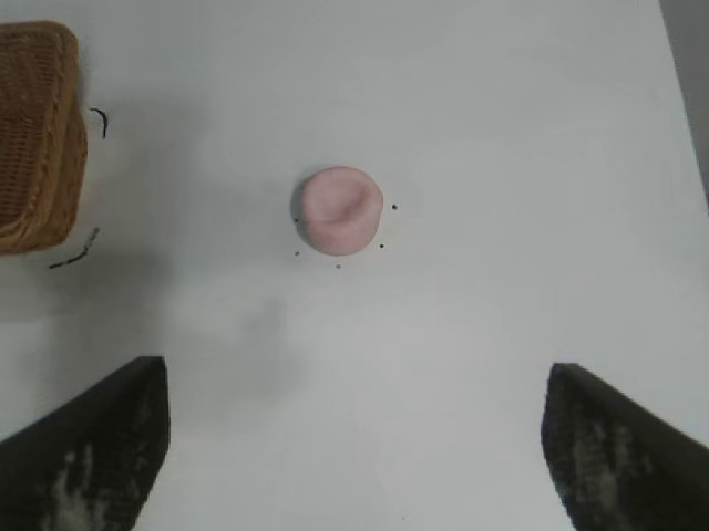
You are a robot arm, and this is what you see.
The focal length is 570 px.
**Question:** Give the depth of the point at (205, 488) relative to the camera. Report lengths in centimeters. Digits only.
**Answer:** 38.6

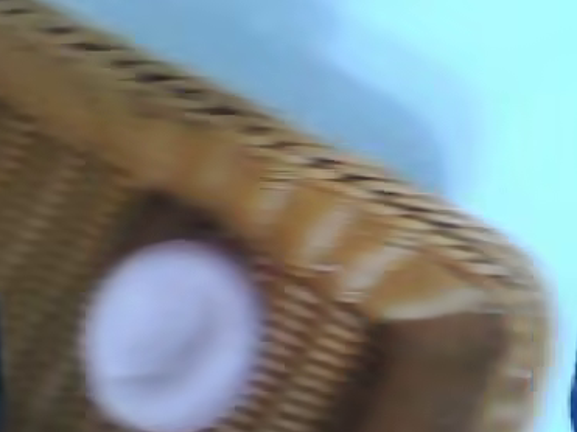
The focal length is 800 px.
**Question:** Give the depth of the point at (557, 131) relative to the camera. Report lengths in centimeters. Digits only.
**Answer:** 32.4

